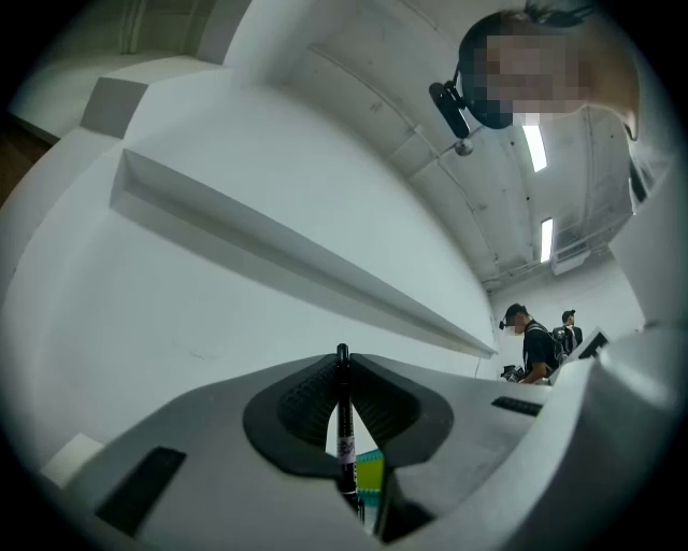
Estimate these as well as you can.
the surface at (441, 229) depth = 191 centimeters
distance from camera to the surface at (452, 168) = 166 centimeters
depth reading for the surface at (275, 329) = 52 centimeters
depth at the surface at (412, 321) = 104 centimeters
sensor-to-surface at (407, 179) distance = 174 centimeters
the surface at (455, 186)-the surface at (218, 380) closer to camera = the surface at (218, 380)
